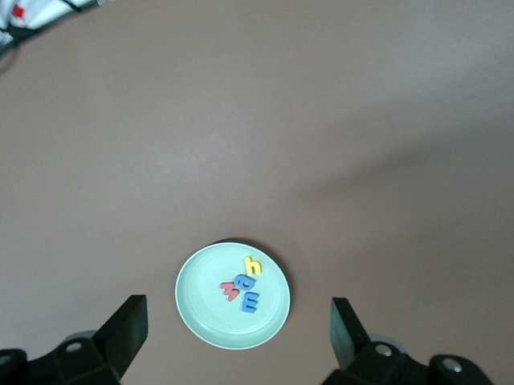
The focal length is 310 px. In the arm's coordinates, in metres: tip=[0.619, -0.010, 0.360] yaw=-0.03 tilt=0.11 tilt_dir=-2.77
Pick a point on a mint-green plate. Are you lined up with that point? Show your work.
Mint-green plate: at (217, 320)
Spot straight below the gripper: (275, 204)
Offset right in the picture ≈ -0.108 m
Offset up in the picture ≈ -0.214 m
Picture right, in the arm's axes = (cos(yaw), sin(yaw)) = (cos(-0.03), sin(-0.03)) = (1.000, -0.030)
Picture up, in the arm's axes = (-sin(yaw), cos(yaw)) = (0.030, 1.000)
Move = offset right × picture right + offset up × picture up = -0.108 × (1.000, -0.030) + (-0.214) × (0.030, 1.000) = (-0.114, -0.211) m
New position = tip + move = (0.619, -0.010) + (-0.114, -0.211) = (0.505, -0.221) m
Length of the move = √((-0.114)² + (-0.211)²) = 0.240 m
Lined up (within 0.02 m)? 0.240 ≥ 0.02, so no
